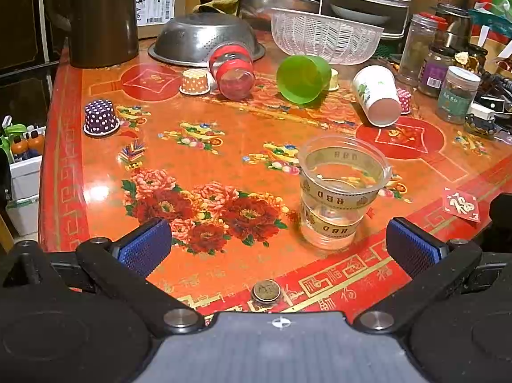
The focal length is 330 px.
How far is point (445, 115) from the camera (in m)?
0.508
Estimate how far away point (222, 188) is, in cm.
31.9
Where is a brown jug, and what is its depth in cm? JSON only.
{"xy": [99, 2], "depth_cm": 50.2}
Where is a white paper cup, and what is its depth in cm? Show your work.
Location: (378, 96)
Edge pixels: (357, 101), (397, 92)
Span in pixels = √((397 - 357)² + (101 - 92)²) = 41 px
Real span ≈ 5.8 cm
Distance = focal length × real span / span in pixels = 330 × 5.8 / 41 = 46.7 cm
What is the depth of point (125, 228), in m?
0.259
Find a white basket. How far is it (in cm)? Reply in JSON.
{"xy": [325, 34], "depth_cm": 56.2}
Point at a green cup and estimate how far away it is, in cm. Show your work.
Location: (302, 78)
Edge pixels: (303, 55), (303, 105)
Span in pixels = 105 - 55 = 50 px
Real span ≈ 7.3 cm
Distance = focal length × real span / span in pixels = 330 × 7.3 / 50 = 48.2 cm
